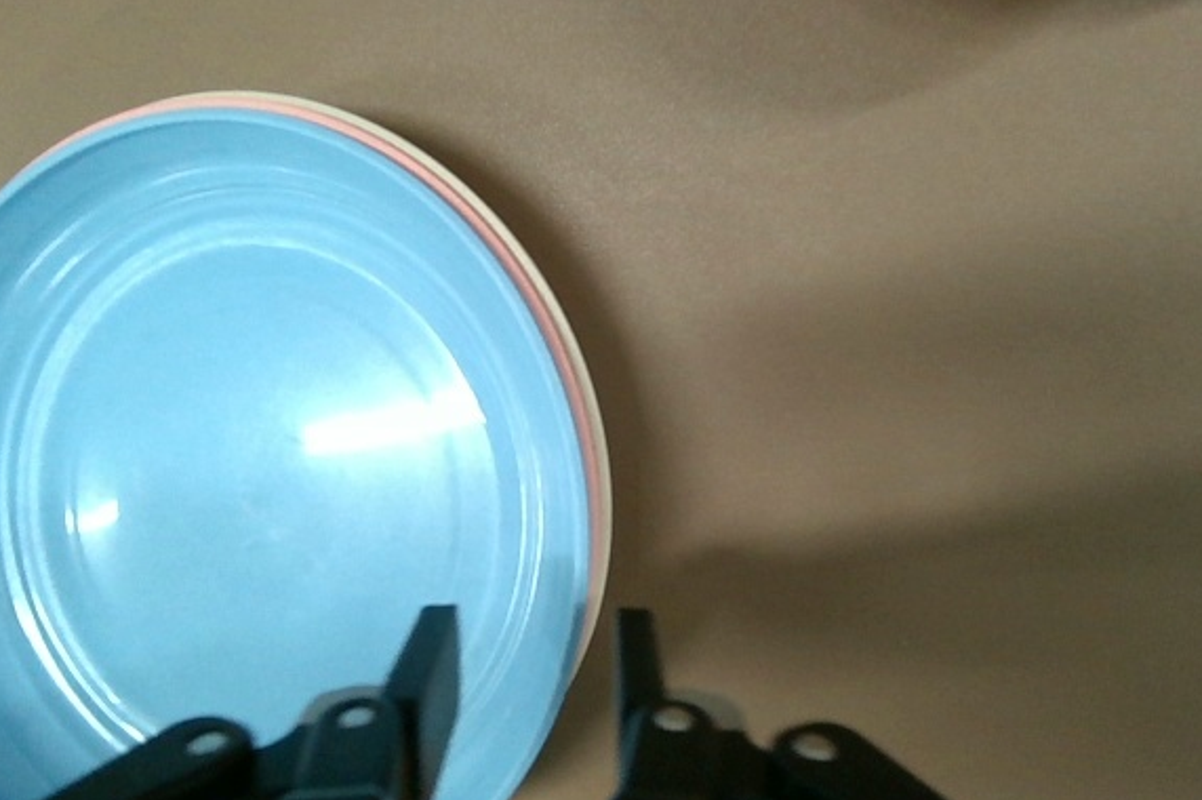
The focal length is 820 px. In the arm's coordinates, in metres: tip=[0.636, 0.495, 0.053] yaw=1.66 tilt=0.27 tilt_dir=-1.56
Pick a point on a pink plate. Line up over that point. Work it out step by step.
Pink plate: pixel (594, 485)
Going straight down, the gripper lands at: (572, 611)
Gap right in the picture ~ 0.004 m
Gap up in the picture ~ 0.029 m
Picture right, in the arm's axes = (cos(yaw), sin(yaw)) = (cos(1.66), sin(1.66)) = (-0.089, 0.996)
Picture up, in the arm's axes = (-sin(yaw), cos(yaw)) = (-0.996, -0.089)
Move = gap right * picture right + gap up * picture up = 0.004 * (-0.089, 0.996) + 0.029 * (-0.996, -0.089) = (-0.029, 0.001) m
New position = tip + move = (0.636, 0.495) + (-0.029, 0.001) = (0.607, 0.496) m
Distance to move = sqrt((-0.029)**2 + 0.001**2) = 0.029 m
Lined up before moving (within 0.02 m)? 0.029 >= 0.02, so no
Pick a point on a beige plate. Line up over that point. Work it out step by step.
Beige plate: pixel (573, 356)
Going straight down, the gripper lands at: (572, 611)
Gap right in the picture ~ -0.001 m
Gap up in the picture ~ 0.058 m
Picture right, in the arm's axes = (cos(yaw), sin(yaw)) = (cos(1.66), sin(1.66)) = (-0.089, 0.996)
Picture up, in the arm's axes = (-sin(yaw), cos(yaw)) = (-0.996, -0.089)
Move = gap right * picture right + gap up * picture up = -0.001 * (-0.089, 0.996) + 0.058 * (-0.996, -0.089) = (-0.058, -0.006) m
New position = tip + move = (0.636, 0.495) + (-0.058, -0.006) = (0.578, 0.489) m
Distance to move = sqrt((-0.058)**2 + (-0.006)**2) = 0.058 m
Lined up before moving (within 0.02 m)? 0.058 >= 0.02, so no
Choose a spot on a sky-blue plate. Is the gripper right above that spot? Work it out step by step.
Sky-blue plate: pixel (230, 464)
Going straight down, the gripper lands at: (572, 611)
Gap right in the picture ~ -0.108 m
Gap up in the picture ~ 0.025 m
Picture right, in the arm's axes = (cos(yaw), sin(yaw)) = (cos(1.66), sin(1.66)) = (-0.089, 0.996)
Picture up, in the arm's axes = (-sin(yaw), cos(yaw)) = (-0.996, -0.089)
Move = gap right * picture right + gap up * picture up = -0.108 * (-0.089, 0.996) + 0.025 * (-0.996, -0.089) = (-0.015, -0.110) m
New position = tip + move = (0.636, 0.495) + (-0.015, -0.110) = (0.621, 0.385) m
Distance to move = sqrt((-0.015)**2 + (-0.110)**2) = 0.111 m
Lined up (within 0.02 m)? 0.111 >= 0.02, so no
